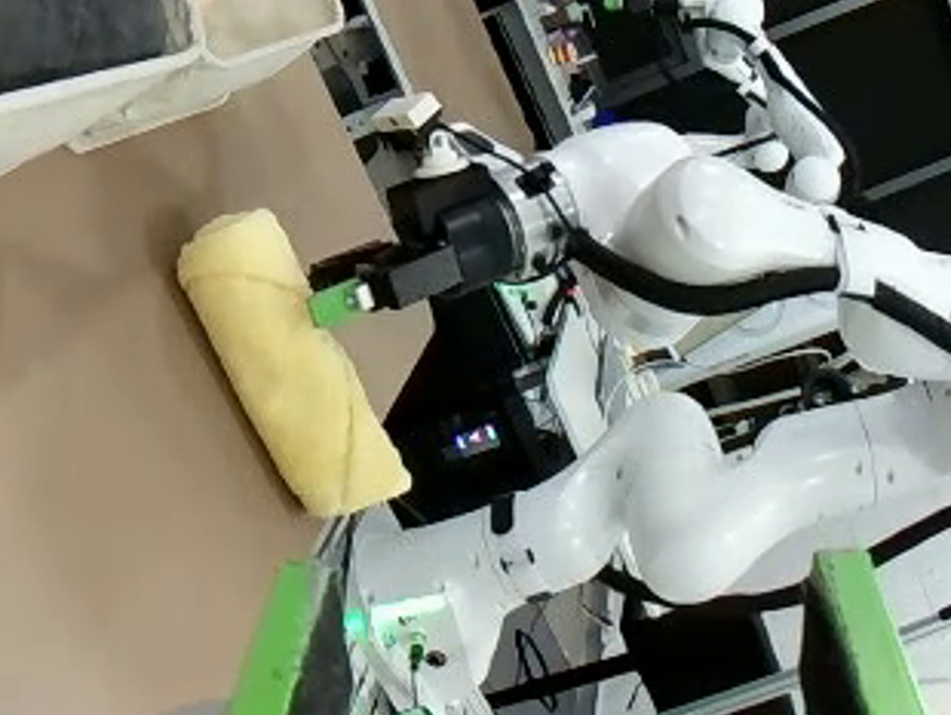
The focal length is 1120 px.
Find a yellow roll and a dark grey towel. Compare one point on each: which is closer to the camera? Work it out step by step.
Yellow roll: at (240, 274), depth ≈ 69.4 cm
Dark grey towel: at (50, 19), depth ≈ 46.0 cm
Compare the depths: 46.0 < 69.4
Closer to the camera: dark grey towel
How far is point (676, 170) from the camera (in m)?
0.77
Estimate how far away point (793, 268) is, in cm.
77.8
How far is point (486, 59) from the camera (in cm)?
260.0
